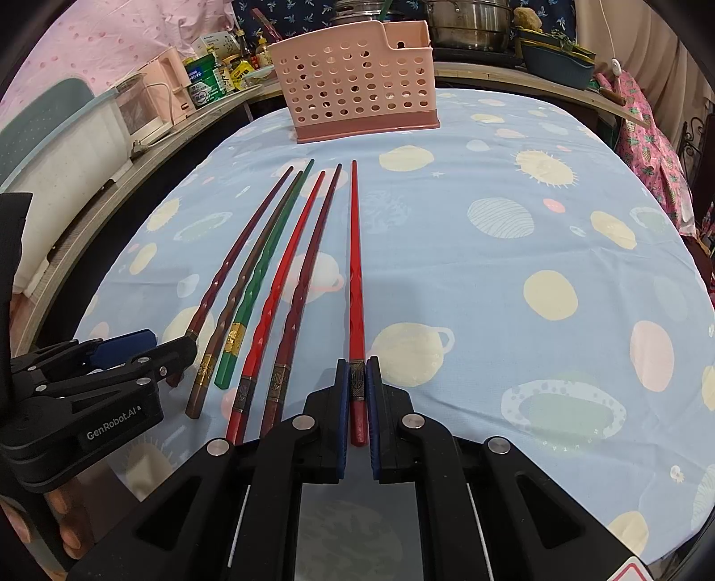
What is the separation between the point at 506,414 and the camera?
10.4 cm

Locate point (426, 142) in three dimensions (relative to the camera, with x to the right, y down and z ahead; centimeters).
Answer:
(7.2, -16.8, 25.5)

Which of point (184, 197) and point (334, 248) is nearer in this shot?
point (334, 248)

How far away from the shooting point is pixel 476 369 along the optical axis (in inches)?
4.71

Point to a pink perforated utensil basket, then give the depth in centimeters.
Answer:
[357,94], 25.5 centimeters

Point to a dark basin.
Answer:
(559, 67)

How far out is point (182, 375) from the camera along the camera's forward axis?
0.147 metres

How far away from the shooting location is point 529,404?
0.103 meters

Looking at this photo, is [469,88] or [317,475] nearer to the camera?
[317,475]

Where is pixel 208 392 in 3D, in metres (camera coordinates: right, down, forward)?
(-0.088, 0.053, 0.138)

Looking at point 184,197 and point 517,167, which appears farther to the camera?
point 184,197

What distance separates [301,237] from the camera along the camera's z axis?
7.77 inches

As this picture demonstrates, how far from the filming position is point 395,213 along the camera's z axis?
0.636 ft

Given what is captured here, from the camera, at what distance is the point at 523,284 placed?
0.140 m

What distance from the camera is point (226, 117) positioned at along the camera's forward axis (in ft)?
1.746

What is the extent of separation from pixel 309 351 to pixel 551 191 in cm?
22.9

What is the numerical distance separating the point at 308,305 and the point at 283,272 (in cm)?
3.4

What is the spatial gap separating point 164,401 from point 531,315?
0.741ft

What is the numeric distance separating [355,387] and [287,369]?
0.132 feet
